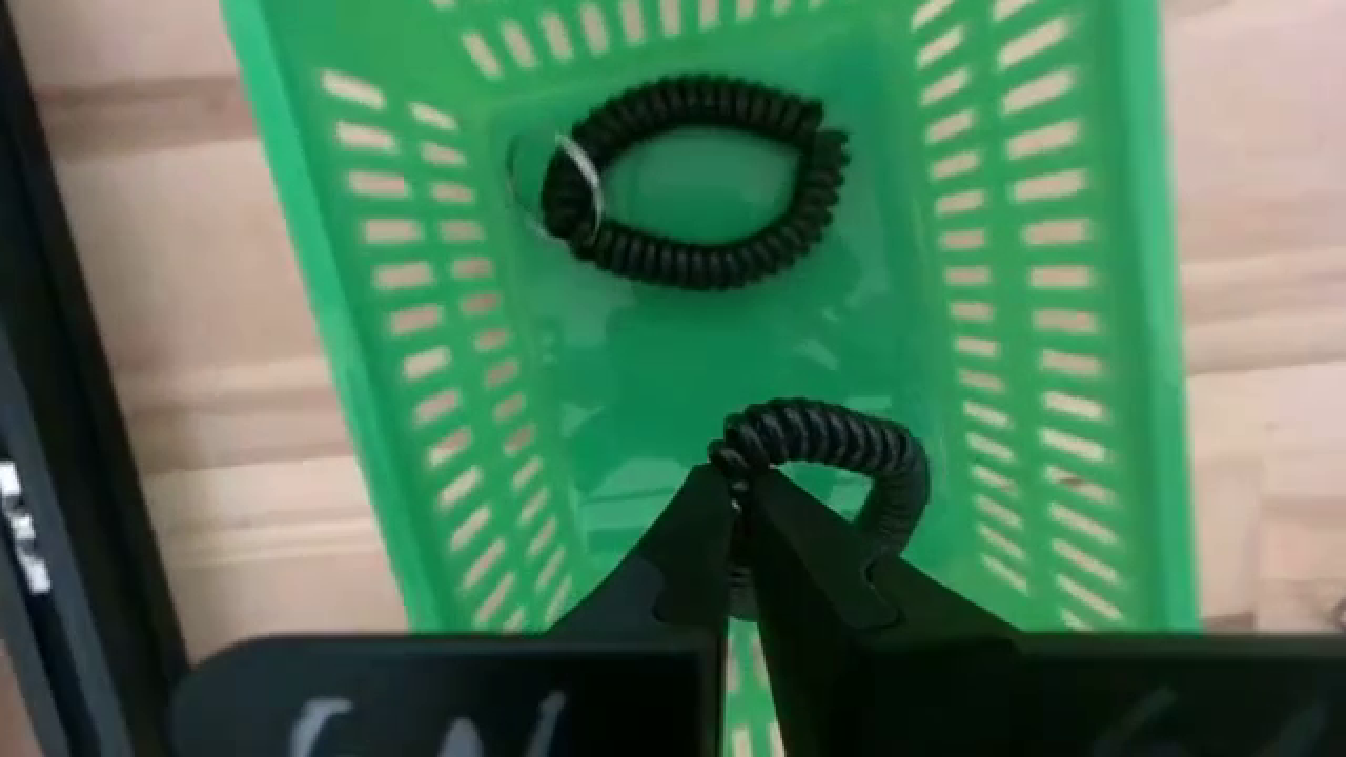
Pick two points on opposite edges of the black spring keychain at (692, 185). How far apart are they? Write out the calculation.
True size ≈ 4.3 cm
Opposite edges: (667, 285), (720, 75)
Apparent size = √((720 − 667)² + (285 − 75)²) = 217 px
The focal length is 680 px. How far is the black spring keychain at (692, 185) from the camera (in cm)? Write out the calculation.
Depth = focal length × true size / apparent size = 680 × 4.3 / 217 = 13.5 cm
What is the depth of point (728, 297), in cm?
14.9
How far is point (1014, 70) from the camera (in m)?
0.108
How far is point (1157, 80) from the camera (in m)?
0.089
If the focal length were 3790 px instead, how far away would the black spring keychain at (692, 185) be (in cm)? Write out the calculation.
Depth = focal length × true size / apparent size = 3790 × 4.3 / 217 = 75.1 cm
